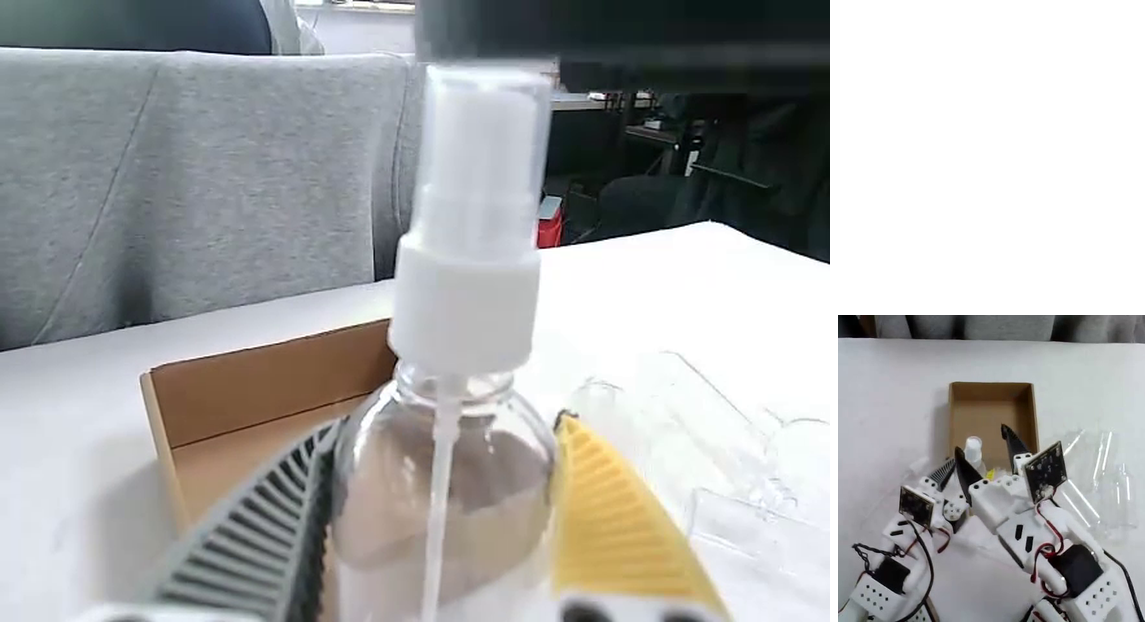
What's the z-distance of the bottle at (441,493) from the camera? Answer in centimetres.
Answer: The camera sees the bottle at (441,493) at a depth of 9.5 centimeters.
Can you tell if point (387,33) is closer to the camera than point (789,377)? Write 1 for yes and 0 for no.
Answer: 0
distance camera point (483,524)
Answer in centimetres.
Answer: Seen from the camera, point (483,524) lies at a depth of 9.5 centimeters.
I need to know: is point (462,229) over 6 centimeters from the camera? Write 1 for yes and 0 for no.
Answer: 1
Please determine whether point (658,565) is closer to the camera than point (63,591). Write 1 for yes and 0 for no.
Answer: 1
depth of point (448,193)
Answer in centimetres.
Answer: Point (448,193) is at a depth of 8.1 centimeters.
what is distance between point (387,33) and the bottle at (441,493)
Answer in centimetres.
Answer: Going straight from point (387,33) to the bottle at (441,493) covers 260.3 centimeters.
